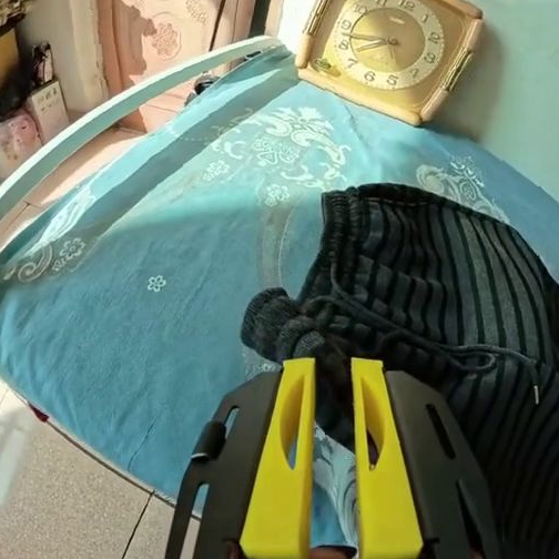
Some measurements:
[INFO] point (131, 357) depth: 35.5 cm
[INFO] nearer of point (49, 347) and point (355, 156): point (49, 347)
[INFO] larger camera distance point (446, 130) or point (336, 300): point (446, 130)
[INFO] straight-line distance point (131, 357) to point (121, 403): 5.6 cm
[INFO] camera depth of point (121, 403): 32.3 cm
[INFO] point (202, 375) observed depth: 35.1 cm
